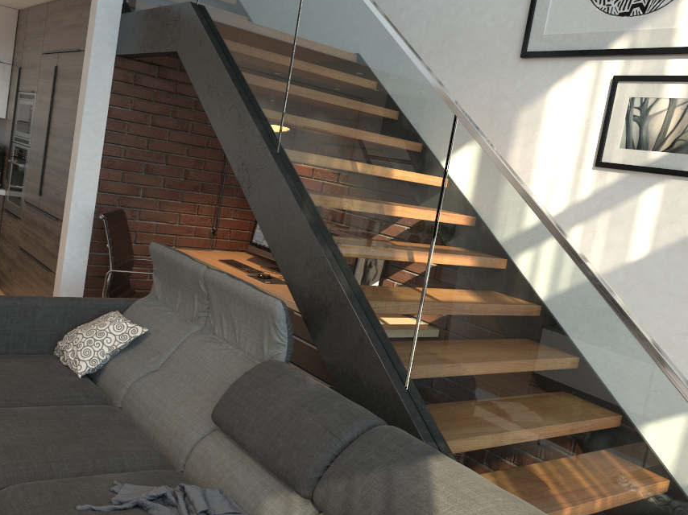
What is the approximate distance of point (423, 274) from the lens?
2399 millimetres

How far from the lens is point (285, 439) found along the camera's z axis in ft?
7.53

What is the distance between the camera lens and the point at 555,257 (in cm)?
199

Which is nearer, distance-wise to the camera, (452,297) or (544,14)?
(452,297)

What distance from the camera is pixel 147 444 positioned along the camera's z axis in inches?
105

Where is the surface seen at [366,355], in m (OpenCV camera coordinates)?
(0.08, 0.35, 2.53)

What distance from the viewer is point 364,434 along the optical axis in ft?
7.14

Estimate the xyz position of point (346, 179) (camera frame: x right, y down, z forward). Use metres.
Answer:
(0.01, -0.30, 2.76)

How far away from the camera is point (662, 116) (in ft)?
9.71

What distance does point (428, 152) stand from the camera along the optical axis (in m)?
2.41

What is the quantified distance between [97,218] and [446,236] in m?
3.24

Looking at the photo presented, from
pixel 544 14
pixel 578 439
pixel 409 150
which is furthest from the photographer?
pixel 544 14

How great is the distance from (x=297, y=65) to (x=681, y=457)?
7.06 feet

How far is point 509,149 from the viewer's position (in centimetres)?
360

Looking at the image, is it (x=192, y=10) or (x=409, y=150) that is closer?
(x=409, y=150)

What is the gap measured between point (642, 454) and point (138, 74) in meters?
4.11

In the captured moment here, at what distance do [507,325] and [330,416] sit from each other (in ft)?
2.08

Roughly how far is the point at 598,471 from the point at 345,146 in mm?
1505

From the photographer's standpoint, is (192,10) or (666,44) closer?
(666,44)

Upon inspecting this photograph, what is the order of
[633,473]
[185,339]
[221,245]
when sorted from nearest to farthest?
[633,473], [185,339], [221,245]

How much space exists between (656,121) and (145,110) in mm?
3323

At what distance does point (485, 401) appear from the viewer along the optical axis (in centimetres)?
216

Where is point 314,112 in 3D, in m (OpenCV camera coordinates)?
(-0.12, -0.60, 2.95)
